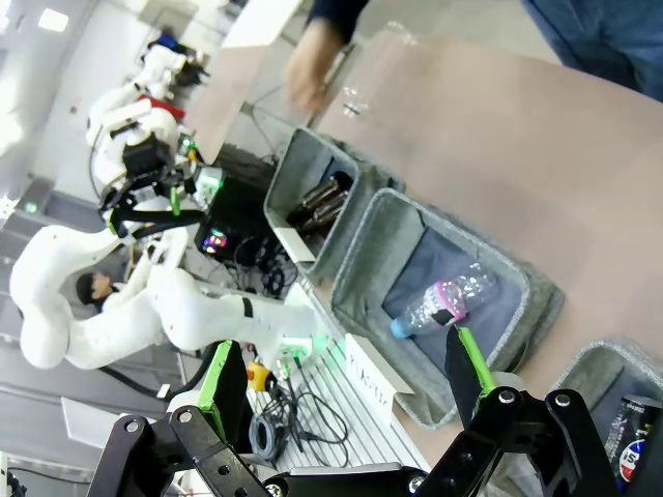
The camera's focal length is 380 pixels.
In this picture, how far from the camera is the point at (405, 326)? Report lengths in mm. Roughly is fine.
539 millimeters
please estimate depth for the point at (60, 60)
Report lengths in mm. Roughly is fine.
3667 millimeters
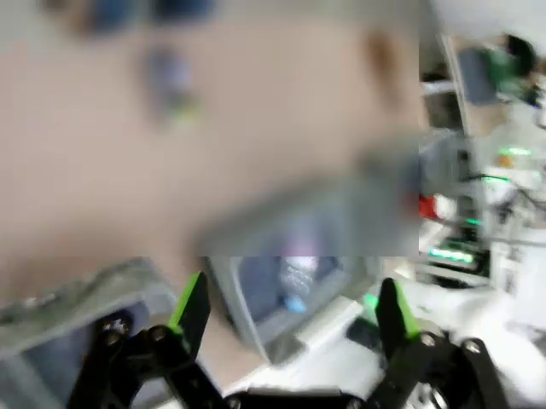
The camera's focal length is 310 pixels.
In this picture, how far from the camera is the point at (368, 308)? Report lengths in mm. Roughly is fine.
871 millimeters
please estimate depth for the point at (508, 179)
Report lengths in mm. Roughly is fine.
1346 millimeters
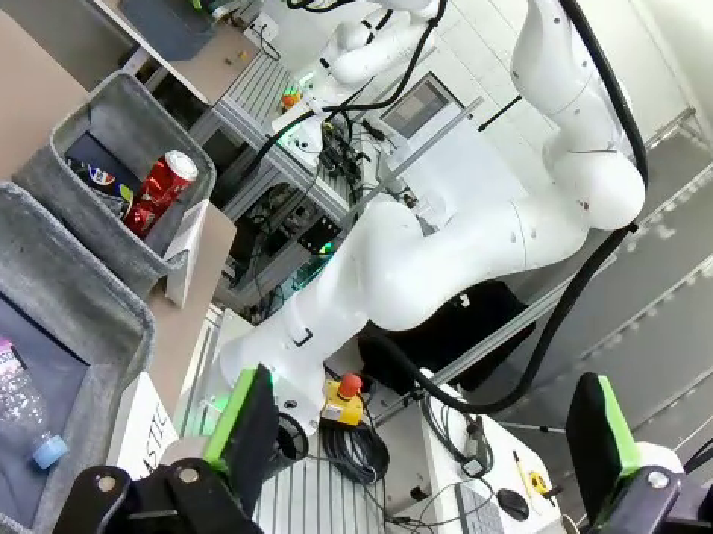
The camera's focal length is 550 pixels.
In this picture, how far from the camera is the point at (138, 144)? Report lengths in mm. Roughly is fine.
789 millimeters
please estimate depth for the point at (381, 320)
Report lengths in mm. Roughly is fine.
798 millimeters
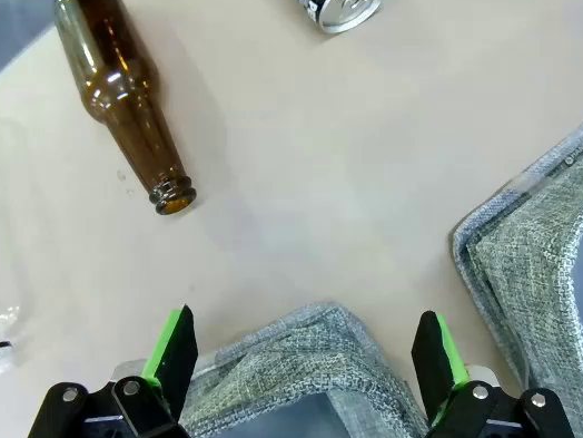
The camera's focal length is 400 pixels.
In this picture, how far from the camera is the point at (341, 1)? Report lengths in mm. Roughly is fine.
220 millimeters
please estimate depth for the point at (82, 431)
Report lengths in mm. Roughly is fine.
85 millimeters
